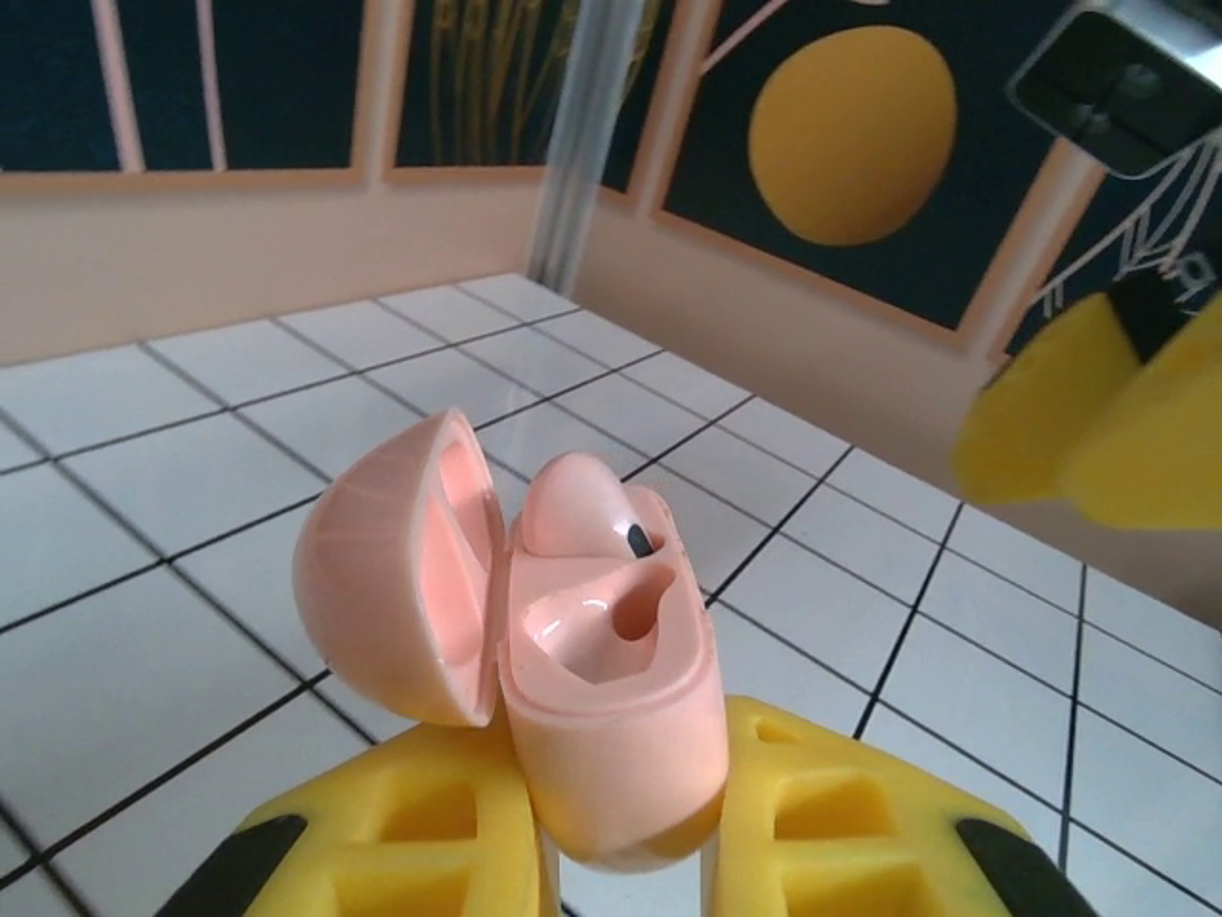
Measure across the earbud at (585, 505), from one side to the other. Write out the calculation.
Actual size: about 1.2 cm
Edge pixels: (524, 504), (631, 506)
Size in pixels = sqrt((631 - 524)^2 + (506 - 504)^2) = 107 px
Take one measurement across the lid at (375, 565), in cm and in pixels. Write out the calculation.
Actual size: about 2.2 cm
Edge pixels: (294, 563), (500, 569)
Size in pixels = sqrt((500 - 294)^2 + (569 - 563)^2) = 206 px
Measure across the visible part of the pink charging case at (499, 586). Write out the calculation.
Actual size: about 4.6 cm
Edge pixels: (350, 470), (726, 764)
Size in pixels = sqrt((726 - 350)^2 + (764 - 470)^2) = 477 px
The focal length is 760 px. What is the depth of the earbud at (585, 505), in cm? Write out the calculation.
Depth = focal length * actual size / size in pixels = 760 * 1.2 / 107 = 8.5 cm
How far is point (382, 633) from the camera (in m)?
0.064
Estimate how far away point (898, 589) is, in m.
0.492
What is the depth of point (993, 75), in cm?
59.0
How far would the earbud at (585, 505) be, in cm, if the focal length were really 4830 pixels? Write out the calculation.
Depth = focal length * actual size / size in pixels = 4830 * 1.2 / 107 = 54.2 cm
